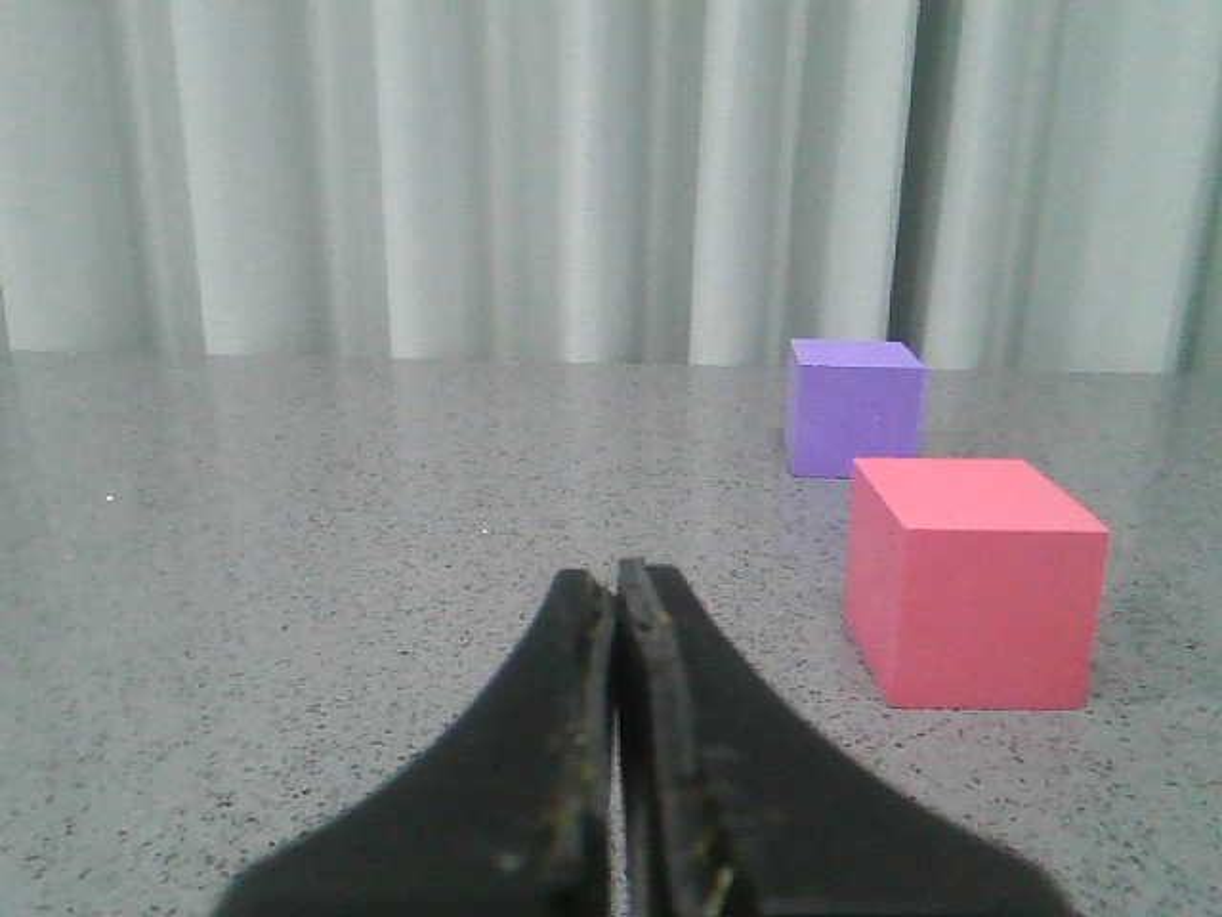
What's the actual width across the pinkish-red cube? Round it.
Something like 8 centimeters.

